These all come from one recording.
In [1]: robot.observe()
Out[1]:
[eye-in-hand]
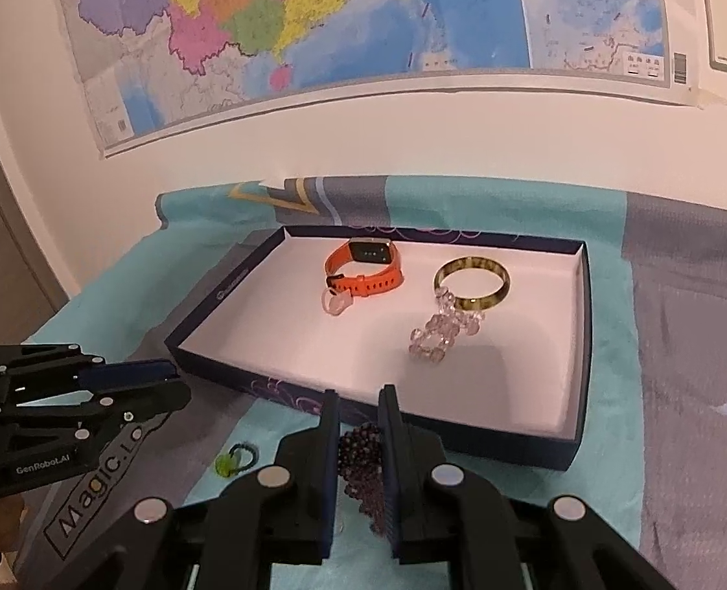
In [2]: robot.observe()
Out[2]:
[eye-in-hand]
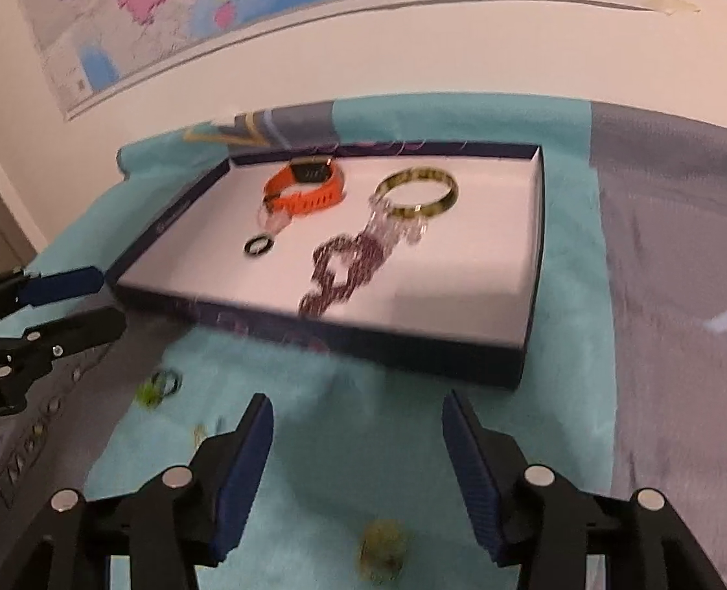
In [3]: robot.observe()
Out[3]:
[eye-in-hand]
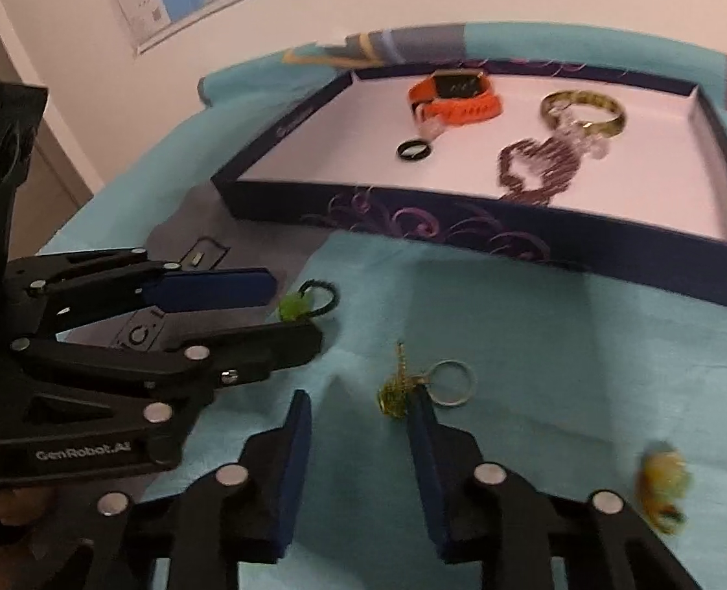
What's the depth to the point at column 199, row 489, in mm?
68

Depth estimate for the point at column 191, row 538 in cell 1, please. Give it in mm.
59

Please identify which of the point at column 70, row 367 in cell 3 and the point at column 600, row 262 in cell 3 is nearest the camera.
point at column 70, row 367 in cell 3

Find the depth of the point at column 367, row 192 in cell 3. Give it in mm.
177

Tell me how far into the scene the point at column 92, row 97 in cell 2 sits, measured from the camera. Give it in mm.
523

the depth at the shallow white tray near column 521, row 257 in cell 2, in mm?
224

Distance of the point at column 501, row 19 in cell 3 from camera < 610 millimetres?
yes

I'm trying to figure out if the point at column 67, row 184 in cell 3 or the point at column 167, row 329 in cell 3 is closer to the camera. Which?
point at column 167, row 329 in cell 3

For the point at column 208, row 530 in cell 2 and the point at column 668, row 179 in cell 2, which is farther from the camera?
point at column 668, row 179 in cell 2

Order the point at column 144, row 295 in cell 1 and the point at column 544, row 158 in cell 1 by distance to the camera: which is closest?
point at column 544, row 158 in cell 1

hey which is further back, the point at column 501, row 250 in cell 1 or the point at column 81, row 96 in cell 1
point at column 81, row 96 in cell 1

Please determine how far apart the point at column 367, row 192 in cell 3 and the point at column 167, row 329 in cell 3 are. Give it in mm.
129

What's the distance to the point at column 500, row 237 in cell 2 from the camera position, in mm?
240

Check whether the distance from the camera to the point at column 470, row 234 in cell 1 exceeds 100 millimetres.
yes

